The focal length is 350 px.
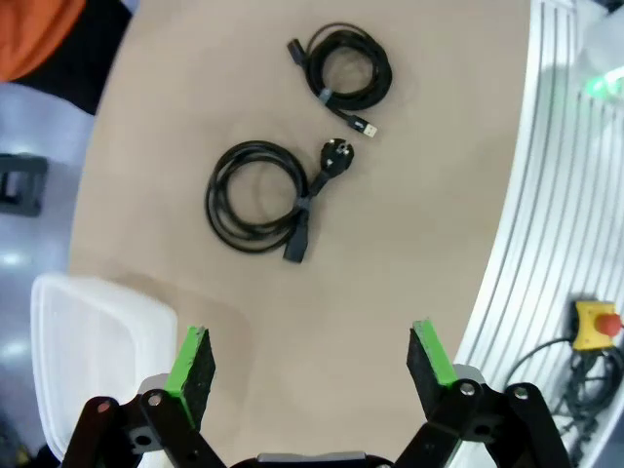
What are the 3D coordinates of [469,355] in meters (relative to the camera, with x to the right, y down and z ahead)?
(0.266, 0.193, 0.533)

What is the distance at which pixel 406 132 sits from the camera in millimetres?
391

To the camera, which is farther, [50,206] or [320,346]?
[50,206]

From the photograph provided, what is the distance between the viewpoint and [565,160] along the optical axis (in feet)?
1.58

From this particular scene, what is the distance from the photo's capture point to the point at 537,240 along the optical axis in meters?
0.50

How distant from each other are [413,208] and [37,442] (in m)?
3.00

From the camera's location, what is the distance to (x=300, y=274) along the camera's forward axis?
424mm

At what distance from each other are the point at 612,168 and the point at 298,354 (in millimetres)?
628

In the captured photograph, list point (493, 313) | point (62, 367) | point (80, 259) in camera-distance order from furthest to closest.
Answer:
point (493, 313) → point (80, 259) → point (62, 367)

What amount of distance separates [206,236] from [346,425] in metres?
0.31

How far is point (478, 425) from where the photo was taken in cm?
9.0

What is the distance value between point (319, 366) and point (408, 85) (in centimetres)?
36.3

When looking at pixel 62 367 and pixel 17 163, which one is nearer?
pixel 62 367

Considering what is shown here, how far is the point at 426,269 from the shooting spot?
1.304 feet

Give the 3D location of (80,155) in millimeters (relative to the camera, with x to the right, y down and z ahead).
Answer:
(-1170, -432, 1493)

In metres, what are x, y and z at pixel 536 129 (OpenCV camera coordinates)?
(0.378, -0.187, 0.489)

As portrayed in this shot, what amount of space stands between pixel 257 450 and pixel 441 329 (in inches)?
12.42

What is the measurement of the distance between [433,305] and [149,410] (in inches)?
14.46

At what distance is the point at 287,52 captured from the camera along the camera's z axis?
16.11 inches

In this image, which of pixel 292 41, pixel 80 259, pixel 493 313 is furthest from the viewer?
pixel 493 313

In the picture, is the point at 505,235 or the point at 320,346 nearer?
the point at 320,346

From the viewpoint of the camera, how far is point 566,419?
0.48m

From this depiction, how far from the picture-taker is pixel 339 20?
395 mm
